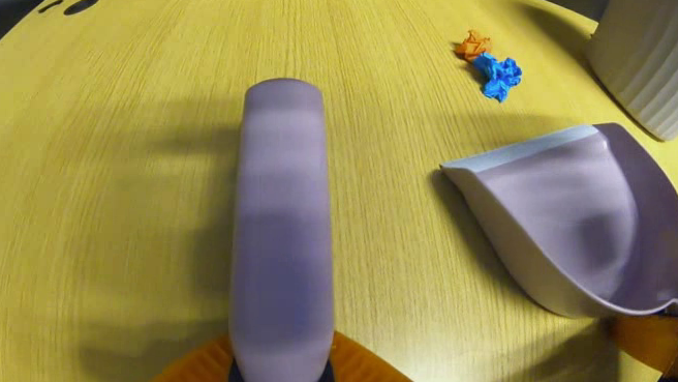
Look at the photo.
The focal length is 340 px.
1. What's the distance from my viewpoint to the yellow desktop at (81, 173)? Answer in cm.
16.2 cm
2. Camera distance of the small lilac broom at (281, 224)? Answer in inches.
4.5 in
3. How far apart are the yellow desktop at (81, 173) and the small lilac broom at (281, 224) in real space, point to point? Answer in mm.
151 mm
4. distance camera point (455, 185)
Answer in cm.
19.7 cm
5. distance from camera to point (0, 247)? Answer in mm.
125 mm
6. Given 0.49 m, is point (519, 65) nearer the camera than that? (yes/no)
yes
